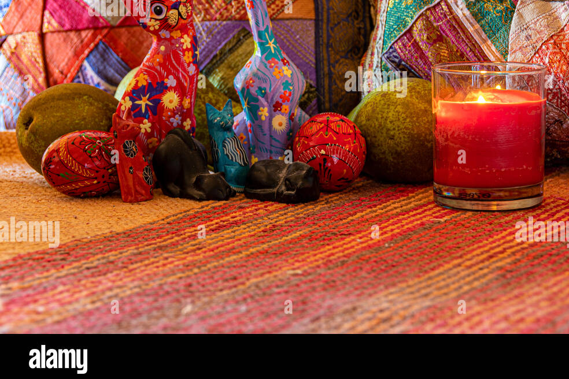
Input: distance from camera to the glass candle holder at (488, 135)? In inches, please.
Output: about 25.4 inches
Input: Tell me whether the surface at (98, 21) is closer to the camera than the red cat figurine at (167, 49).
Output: no
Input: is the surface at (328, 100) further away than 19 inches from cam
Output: yes
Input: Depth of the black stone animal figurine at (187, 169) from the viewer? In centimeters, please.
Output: about 68.4 centimeters
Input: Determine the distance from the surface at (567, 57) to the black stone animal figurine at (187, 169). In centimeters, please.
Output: about 26.7 centimeters
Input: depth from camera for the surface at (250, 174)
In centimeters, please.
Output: about 68.5 centimeters
